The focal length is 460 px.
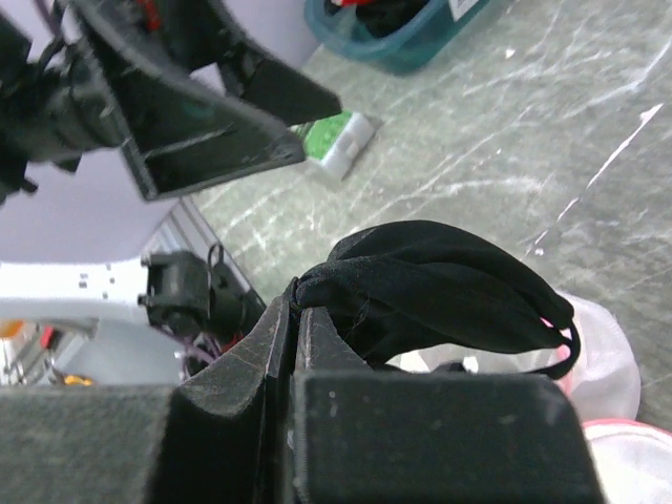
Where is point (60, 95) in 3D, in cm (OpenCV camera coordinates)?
(-15.6, -8.9, 25.0)

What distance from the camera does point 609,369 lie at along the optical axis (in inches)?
12.70

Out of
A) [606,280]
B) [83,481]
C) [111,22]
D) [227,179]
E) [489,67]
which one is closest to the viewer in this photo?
[83,481]

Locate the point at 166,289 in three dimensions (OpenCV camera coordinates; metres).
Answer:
(-0.188, 0.041, 0.496)

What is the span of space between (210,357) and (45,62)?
43.8cm

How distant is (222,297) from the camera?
569mm

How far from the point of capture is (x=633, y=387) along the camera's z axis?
12.86 inches

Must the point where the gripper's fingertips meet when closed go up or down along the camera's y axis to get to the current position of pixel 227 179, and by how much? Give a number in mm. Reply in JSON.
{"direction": "up", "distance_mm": 55}

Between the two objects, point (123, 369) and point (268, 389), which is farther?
point (123, 369)

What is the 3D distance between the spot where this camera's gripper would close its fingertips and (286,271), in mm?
464

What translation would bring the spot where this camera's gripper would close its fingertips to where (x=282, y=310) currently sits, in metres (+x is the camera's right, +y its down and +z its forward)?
(-0.003, -0.002, -0.023)

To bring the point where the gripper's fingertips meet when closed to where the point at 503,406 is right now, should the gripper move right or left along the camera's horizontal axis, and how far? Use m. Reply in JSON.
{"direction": "right", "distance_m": 0.023}

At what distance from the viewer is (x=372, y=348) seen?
0.528ft

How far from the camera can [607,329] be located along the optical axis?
1.107 feet

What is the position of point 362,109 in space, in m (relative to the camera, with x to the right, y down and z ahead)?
(0.037, -0.201, 0.645)

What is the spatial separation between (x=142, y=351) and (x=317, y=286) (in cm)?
65.6

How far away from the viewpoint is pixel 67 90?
248mm

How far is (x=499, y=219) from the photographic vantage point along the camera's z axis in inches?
18.70

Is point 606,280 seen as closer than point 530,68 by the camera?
Yes

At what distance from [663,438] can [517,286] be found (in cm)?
23.0

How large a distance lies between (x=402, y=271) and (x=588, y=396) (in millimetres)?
254

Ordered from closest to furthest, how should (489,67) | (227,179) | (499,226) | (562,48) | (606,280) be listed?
(227,179), (606,280), (499,226), (562,48), (489,67)

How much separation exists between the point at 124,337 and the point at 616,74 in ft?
2.515

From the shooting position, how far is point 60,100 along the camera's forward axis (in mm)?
251

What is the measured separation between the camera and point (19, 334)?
0.954 meters

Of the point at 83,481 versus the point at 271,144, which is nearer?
the point at 83,481

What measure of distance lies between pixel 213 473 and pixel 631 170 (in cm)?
48.2
